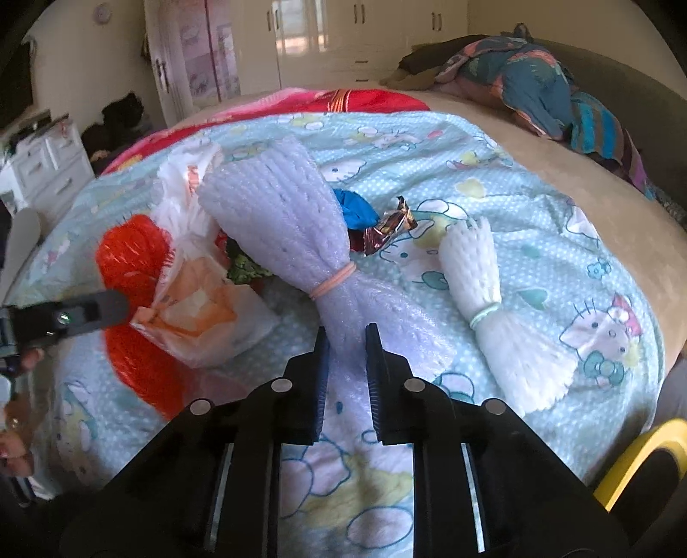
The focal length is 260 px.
The estimated depth of point (326, 278) from the camera is 120 mm.
From where the picture was taken, point (417, 380) is about 79 mm away.
For point (318, 484) versus point (523, 182), closer to the camera is point (318, 484).
The 3D distance between point (151, 366) and point (523, 182) comes to 402 mm.
A string stretched from point (370, 319) to point (417, 380) would measure 44 mm.
The distance from the camera to point (297, 231) comes out to 119 mm.
From the viewpoint of this photo, point (370, 319) is 119 mm away.
The segment joining point (318, 484) and point (297, 231) has a length of 128 mm.
